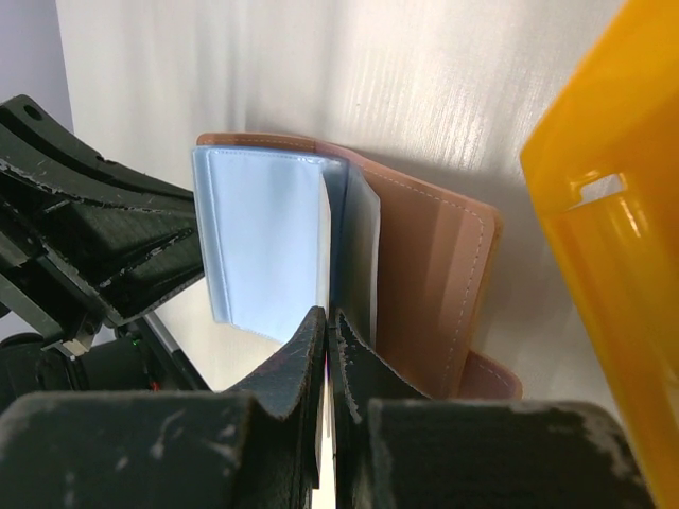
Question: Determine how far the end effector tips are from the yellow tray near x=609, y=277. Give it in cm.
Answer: 9.5

